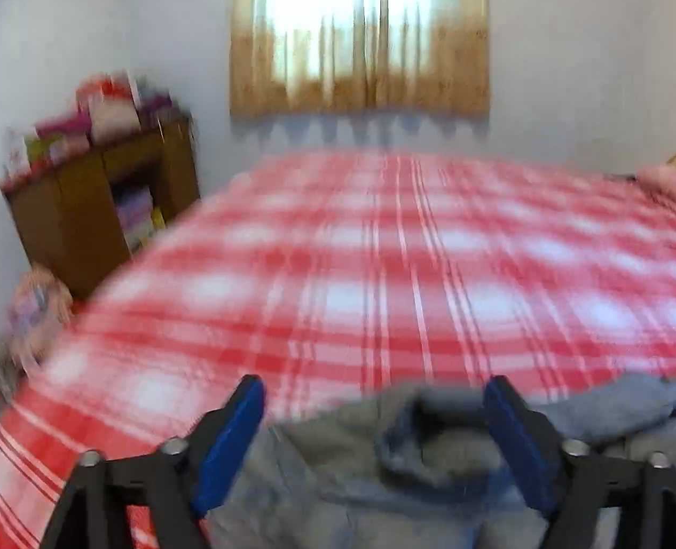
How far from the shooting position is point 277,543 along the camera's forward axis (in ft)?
0.44

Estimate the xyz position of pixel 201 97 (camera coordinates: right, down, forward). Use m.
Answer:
(-0.896, -1.132, 1.767)

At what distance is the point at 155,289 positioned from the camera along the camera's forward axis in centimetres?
42.1

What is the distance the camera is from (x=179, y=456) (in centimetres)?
6.6

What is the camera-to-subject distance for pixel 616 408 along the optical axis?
0.18 metres

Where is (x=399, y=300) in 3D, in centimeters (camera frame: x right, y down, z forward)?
(7.0, 2.9, 37.2)

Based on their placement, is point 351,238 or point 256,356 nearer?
point 256,356

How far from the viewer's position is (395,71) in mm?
1527

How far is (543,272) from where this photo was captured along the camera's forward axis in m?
0.40

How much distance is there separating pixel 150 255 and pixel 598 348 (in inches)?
26.53

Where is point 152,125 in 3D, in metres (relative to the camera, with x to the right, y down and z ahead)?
(-1.050, -0.831, 1.496)

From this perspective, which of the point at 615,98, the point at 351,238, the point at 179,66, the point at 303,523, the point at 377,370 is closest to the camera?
the point at 303,523

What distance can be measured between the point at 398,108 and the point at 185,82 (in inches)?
54.06

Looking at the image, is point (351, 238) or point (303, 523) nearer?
point (303, 523)

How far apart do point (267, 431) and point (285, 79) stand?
1.89 metres

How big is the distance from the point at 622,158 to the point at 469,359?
2219mm

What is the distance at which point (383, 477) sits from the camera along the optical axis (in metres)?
0.17

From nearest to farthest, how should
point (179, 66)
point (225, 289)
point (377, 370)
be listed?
point (377, 370) → point (225, 289) → point (179, 66)

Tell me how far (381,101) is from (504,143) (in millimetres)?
759

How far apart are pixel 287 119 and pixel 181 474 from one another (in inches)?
79.91

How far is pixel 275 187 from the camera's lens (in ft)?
2.56

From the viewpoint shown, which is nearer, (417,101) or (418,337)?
(418,337)

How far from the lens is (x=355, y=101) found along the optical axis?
1641 millimetres
